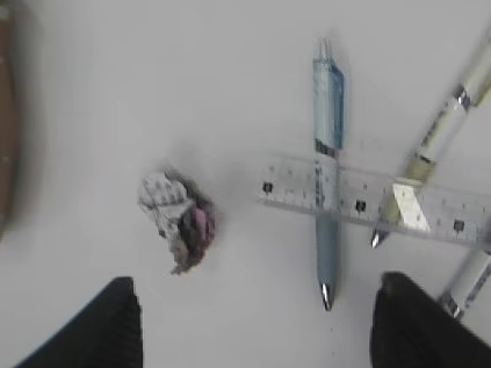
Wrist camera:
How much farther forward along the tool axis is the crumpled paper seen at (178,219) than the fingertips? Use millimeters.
~165 mm
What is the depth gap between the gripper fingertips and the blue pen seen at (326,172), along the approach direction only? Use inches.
~6.8 in
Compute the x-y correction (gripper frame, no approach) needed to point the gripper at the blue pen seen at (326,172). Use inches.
1.7 in right, 2.0 in down
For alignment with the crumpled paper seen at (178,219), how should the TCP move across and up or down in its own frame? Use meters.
0.037 m left, 0.074 m down
